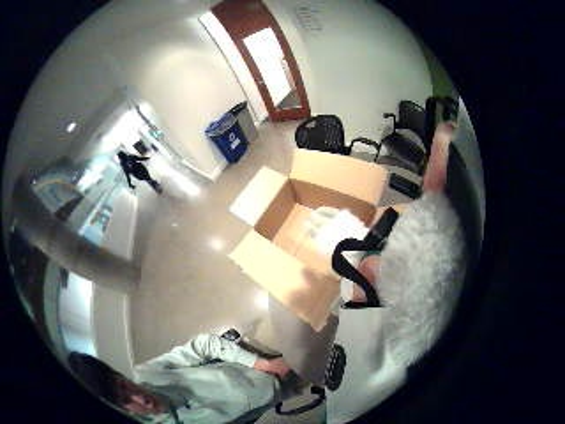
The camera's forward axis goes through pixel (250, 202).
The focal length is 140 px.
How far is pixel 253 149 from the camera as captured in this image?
2.416m

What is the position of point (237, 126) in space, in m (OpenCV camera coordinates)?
(-0.227, -1.330, 2.180)

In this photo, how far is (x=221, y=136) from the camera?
6.677 feet

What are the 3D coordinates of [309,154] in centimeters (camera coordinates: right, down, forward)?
(19.4, -15.8, 41.3)

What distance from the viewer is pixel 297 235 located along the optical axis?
504 millimetres

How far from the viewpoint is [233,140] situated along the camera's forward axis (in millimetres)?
2224

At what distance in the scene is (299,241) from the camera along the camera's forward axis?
1.605 ft

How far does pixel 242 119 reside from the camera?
89.82 inches

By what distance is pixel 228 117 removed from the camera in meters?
2.014

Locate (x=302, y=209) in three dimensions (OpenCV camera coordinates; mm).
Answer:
(220, 28, 557)

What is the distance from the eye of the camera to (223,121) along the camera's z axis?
2.004m

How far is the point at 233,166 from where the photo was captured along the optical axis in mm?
2334

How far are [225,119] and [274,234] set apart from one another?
7.085ft
